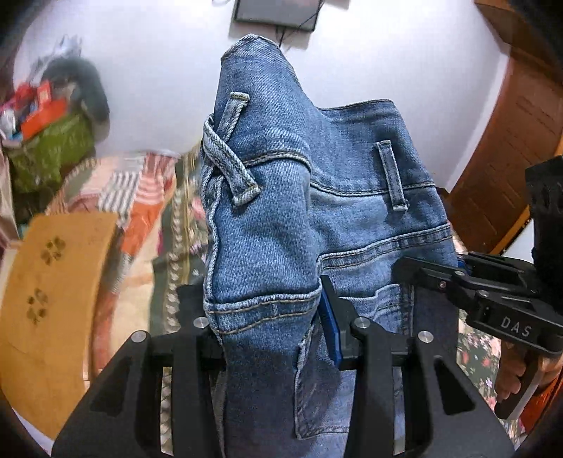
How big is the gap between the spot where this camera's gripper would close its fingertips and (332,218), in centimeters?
5.2

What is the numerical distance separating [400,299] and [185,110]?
4.149 feet

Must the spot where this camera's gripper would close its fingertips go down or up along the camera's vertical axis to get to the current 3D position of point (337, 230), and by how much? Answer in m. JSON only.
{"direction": "up", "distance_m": 0.033}

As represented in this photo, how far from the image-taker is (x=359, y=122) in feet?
0.491

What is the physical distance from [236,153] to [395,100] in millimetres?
1539

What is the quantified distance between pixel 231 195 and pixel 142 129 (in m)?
1.323

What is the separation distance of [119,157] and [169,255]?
20.54 inches

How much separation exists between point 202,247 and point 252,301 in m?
0.272

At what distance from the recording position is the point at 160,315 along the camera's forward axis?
0.259 metres

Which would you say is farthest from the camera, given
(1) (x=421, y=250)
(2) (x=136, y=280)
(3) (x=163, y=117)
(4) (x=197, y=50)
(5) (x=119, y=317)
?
(3) (x=163, y=117)

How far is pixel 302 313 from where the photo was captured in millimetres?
83

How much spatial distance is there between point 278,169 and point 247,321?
61mm

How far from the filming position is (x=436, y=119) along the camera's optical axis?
1248 millimetres

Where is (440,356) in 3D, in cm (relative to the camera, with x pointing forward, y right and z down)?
(5.2, 5.7, 4.7)

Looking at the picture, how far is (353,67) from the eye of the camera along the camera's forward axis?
0.951 meters

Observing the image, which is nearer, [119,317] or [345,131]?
[345,131]

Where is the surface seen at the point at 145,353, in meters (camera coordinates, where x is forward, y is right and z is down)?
(0.056, -0.049, 0.045)

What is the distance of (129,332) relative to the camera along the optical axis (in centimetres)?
22.0

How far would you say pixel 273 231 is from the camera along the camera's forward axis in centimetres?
8.4

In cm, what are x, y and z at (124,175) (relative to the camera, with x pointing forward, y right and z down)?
(51.0, -47.7, -15.6)

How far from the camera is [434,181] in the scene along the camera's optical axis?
1777mm

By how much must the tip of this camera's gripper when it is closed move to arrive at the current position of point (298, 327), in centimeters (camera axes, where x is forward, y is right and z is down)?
(-4.7, 0.7, 0.7)

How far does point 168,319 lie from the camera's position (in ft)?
0.849

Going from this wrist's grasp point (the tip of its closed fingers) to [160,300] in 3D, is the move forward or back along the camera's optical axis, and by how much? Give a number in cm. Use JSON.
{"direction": "forward", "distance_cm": 14.3}

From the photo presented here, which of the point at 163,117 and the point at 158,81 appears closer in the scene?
the point at 158,81

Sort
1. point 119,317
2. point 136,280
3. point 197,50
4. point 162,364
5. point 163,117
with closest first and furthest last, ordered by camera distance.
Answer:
point 162,364 → point 119,317 → point 136,280 → point 197,50 → point 163,117

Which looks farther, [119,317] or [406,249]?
[119,317]
